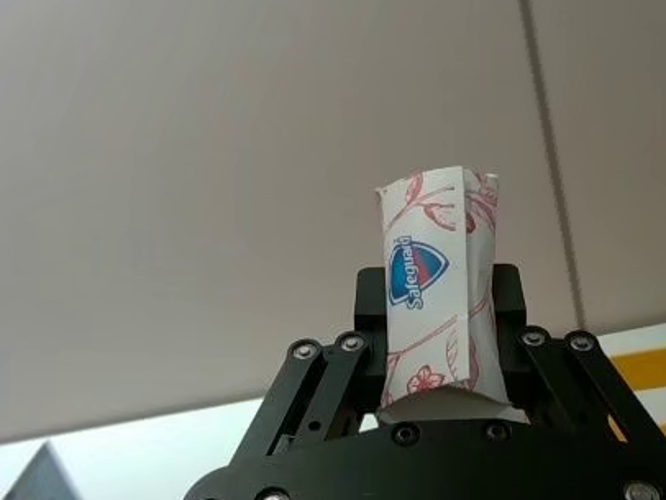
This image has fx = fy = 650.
Q1. The spot at pixel x=264, y=382 nearer to the lens than the spot at pixel x=451, y=428? Return a boolean.
A1. False

Q2. Compute the depth of the spot at pixel x=100, y=427 in camera coordinates. I need it in m.
A2. 0.663 m

Q3. Is the spot at pixel x=227, y=486 further away from the camera than the spot at pixel x=61, y=409? Return a boolean.
A3. False

Q4. Depth reading at the spot at pixel x=338, y=158? I need it in m.
A4. 0.475 m

Q5. Determine the distance from the spot at pixel x=227, y=486 to the spot at pixel x=450, y=66. I need it in m.
A5. 0.373 m

Q6. Checking: how far is the spot at pixel x=450, y=66 from my camera right now? I need it in m.
A6. 0.434 m

